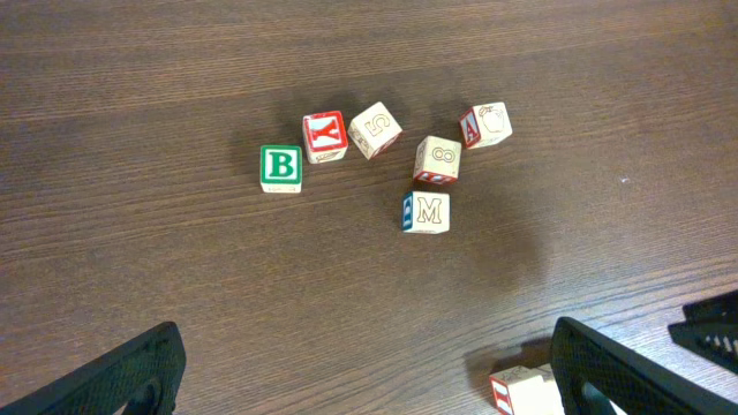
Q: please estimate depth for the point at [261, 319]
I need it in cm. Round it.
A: 29 cm.
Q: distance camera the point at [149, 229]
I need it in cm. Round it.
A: 28 cm.
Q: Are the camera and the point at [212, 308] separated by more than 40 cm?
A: No.
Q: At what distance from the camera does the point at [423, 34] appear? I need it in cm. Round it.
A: 36 cm.
